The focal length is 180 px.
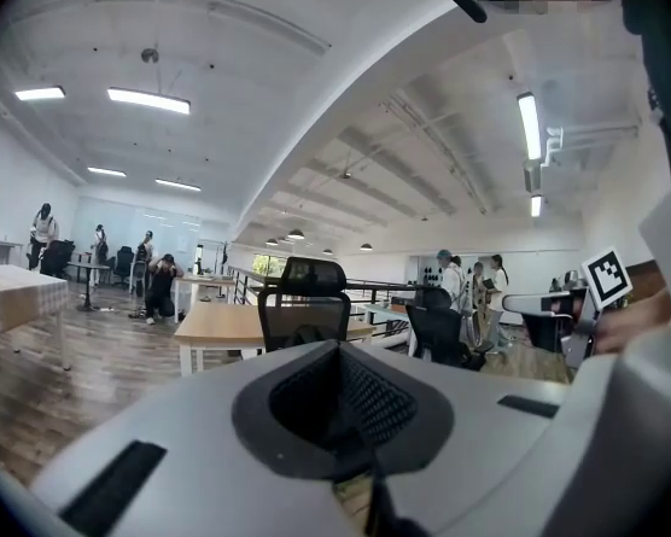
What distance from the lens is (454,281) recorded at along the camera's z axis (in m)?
2.161

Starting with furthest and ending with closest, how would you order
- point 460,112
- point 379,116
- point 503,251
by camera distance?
point 503,251, point 379,116, point 460,112

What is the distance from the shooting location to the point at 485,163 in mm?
2671

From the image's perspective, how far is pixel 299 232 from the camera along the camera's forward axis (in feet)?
17.872

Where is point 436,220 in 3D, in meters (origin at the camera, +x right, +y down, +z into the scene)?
(3.683, -1.725, 5.994)

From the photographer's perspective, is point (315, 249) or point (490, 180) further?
point (315, 249)

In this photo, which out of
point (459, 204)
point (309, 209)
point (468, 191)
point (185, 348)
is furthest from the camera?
point (309, 209)

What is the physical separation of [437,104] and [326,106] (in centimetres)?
209.4

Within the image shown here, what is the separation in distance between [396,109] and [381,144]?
115.6 centimetres

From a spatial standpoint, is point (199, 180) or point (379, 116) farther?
point (199, 180)

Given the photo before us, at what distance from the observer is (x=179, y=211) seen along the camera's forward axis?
413.1 centimetres

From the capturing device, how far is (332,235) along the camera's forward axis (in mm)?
8203

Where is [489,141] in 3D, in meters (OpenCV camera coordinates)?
(2.643, -2.115, 2.110)

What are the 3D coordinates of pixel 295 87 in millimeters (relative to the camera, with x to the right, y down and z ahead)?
(-583, -2558, 1852)

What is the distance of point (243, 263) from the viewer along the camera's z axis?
6.425 m

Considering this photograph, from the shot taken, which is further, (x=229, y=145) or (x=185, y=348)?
(x=229, y=145)

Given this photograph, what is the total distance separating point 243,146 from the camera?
323.9cm

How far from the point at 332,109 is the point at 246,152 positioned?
3.634m

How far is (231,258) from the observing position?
6.288m

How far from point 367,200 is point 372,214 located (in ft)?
3.907

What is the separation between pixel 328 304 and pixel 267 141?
12.324 ft

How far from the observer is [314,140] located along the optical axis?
1266mm

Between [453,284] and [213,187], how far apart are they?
638.0 centimetres
